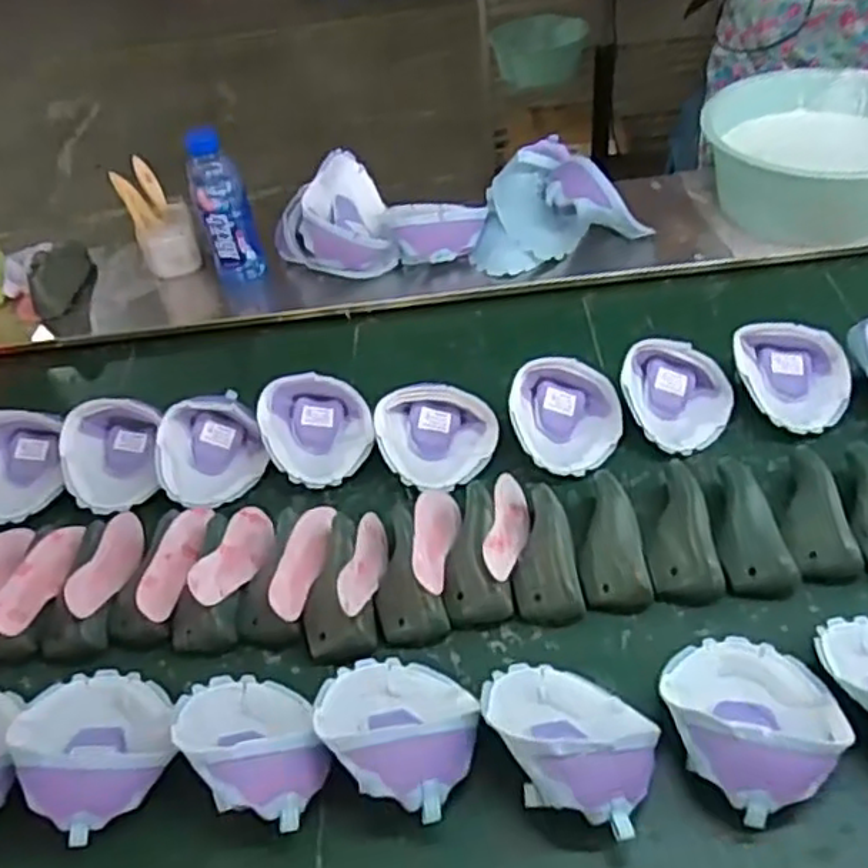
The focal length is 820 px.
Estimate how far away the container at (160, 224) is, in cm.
119.6
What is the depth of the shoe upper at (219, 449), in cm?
90.6
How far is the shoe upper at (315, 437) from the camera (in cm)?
90.2
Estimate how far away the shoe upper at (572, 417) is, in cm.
87.9
